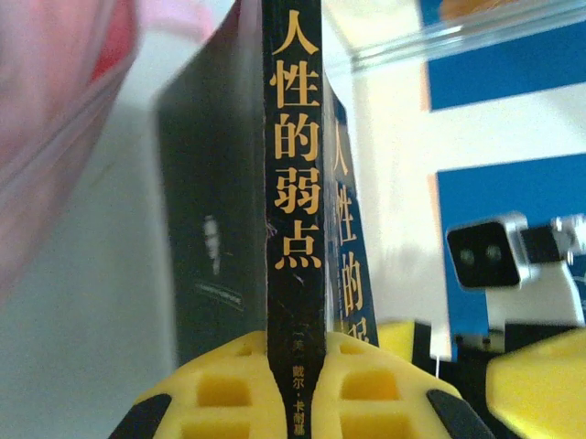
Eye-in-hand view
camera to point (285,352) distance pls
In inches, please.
2.9
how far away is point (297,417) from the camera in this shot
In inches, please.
2.9
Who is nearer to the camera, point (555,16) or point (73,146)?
point (73,146)
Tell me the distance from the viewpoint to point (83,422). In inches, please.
6.1
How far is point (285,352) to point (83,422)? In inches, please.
5.3
